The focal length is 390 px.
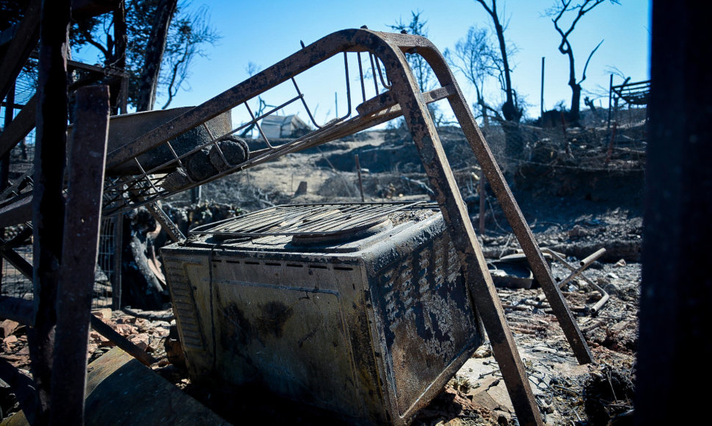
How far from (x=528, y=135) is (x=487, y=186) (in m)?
3.99

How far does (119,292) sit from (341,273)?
5059 millimetres

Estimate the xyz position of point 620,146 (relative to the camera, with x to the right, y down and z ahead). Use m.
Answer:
(8.06, -2.02, 11.95)

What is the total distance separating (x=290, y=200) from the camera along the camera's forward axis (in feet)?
49.0

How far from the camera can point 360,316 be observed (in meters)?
2.11

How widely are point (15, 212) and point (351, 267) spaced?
1758 mm

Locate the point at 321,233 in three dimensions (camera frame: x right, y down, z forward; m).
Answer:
(-0.21, 0.13, 2.38)

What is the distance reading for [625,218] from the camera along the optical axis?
31.0 feet

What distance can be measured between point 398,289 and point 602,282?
4.88 m

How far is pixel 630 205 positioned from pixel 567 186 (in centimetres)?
172

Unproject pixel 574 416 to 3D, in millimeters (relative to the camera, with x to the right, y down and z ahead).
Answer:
(1486, 1386, 2670)

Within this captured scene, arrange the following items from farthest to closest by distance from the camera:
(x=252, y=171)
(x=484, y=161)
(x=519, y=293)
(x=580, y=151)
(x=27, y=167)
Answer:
(x=252, y=171), (x=580, y=151), (x=27, y=167), (x=519, y=293), (x=484, y=161)

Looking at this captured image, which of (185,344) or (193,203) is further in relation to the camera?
(193,203)

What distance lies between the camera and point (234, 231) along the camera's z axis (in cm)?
304

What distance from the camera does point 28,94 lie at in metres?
5.08

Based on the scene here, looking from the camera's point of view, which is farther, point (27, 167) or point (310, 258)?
point (27, 167)

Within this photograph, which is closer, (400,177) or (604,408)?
(604,408)

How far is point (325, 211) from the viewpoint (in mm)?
3533

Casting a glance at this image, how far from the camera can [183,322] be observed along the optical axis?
3.04 m

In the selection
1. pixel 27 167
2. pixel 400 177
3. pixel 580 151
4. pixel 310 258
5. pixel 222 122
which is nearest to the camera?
pixel 310 258

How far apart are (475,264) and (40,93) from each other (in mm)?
1969

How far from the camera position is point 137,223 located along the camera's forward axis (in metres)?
6.56

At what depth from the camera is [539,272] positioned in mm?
2703
